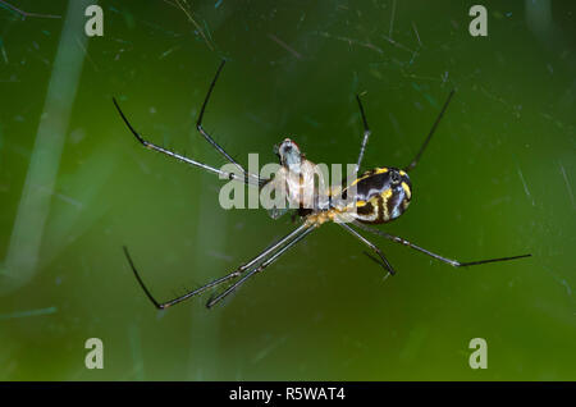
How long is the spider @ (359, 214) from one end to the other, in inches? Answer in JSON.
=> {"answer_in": 1}
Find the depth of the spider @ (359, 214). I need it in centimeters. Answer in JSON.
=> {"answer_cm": 5}
